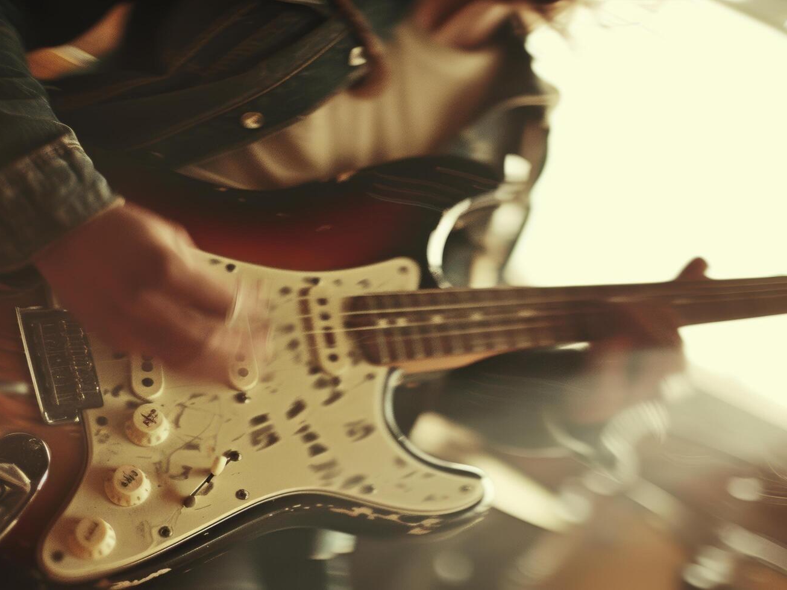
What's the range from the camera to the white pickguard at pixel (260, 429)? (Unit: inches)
~18.4 inches

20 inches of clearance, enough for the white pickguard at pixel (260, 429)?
yep

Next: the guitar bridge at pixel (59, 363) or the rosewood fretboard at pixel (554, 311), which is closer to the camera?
the guitar bridge

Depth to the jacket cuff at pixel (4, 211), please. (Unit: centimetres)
~39.8 centimetres

